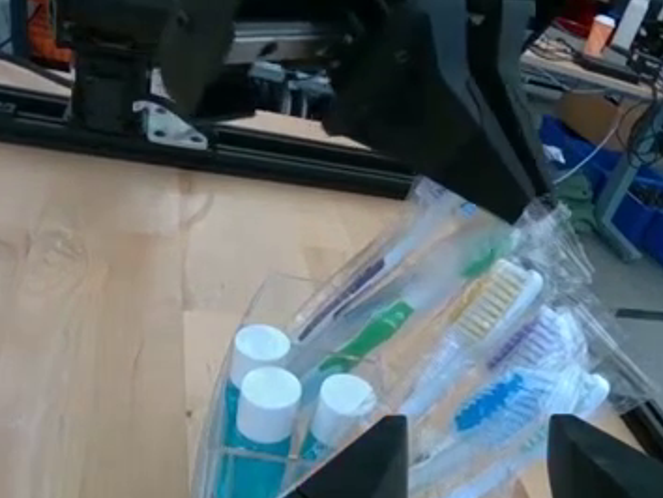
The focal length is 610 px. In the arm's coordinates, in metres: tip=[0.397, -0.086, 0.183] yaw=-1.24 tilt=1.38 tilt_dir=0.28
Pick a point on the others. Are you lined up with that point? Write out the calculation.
Others: pixel (538, 223)
Going straight down, the gripper lands: below the image
Offset right in the image ~ 0.028 m
Offset up in the image ~ 0.108 m
Image right, in the arm's axes = (cos(yaw), sin(yaw)) = (cos(-1.24), sin(-1.24)) = (0.325, -0.946)
Image up, in the arm's axes = (-sin(yaw), cos(yaw)) = (0.946, 0.325)
Move = offset right * image right + offset up * image up = 0.028 * (0.325, -0.946) + 0.108 * (0.946, 0.325) = (0.111, 0.009) m
Target = tip + move = (0.397, -0.086) + (0.111, 0.009) = (0.508, -0.077) m
Distance to move = sqrt(0.111**2 + 0.009**2) = 0.111 m
Lined up (within 0.02 m)? 0.111 >= 0.02, so no
